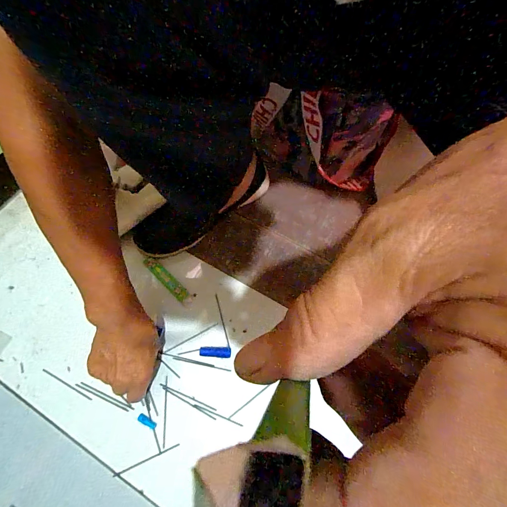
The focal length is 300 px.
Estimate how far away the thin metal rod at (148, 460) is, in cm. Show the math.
Edges: (117, 475), (179, 443)
Physical size ≈ 9.4 cm
Size in pixels = √((179 - 117)² + (475 - 443)²) = 70 px
Distance = focal length · physical size / size in pixels = 300 · 9.4 / 70 = 40.3 cm
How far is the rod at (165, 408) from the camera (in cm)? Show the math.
Edges: (165, 376), (164, 449)
Physical size ≈ 10.4 cm
Size in pixels = √((165 - 164)² + (449 - 376)²) = 73 px
Distance = focal length · physical size / size in pixels = 300 · 10.4 / 73 = 42.7 cm
